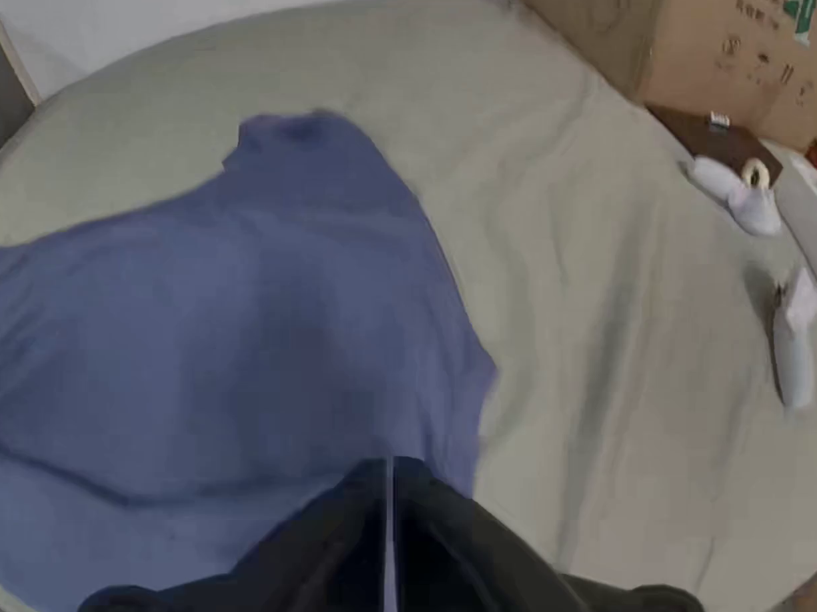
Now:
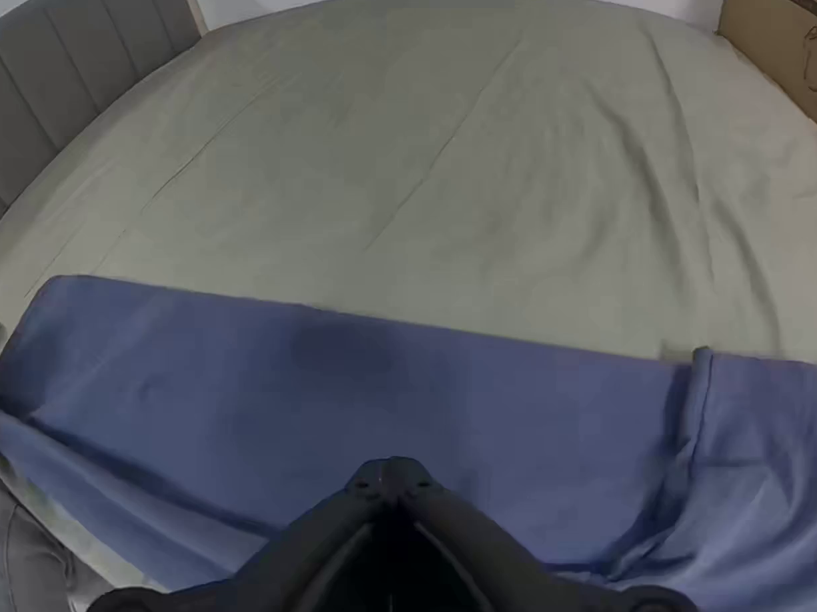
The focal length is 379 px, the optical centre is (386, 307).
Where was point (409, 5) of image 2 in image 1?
[182, 54]
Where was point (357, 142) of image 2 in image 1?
[65, 250]
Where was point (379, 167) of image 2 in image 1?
[69, 274]
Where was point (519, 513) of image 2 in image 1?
[85, 516]
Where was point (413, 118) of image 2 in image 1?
[104, 216]
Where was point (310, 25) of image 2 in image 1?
[99, 96]
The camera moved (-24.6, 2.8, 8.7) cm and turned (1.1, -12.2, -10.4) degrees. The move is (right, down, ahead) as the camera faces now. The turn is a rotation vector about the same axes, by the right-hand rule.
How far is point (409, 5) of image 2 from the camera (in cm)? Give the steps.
In image 1: (182, 54)
Lens distortion: too large to triangulate
Depth ≈ 62.4 cm
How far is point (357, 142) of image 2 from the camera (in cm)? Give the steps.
In image 1: (65, 250)
Lens distortion: too large to triangulate
Depth ≈ 31.2 cm
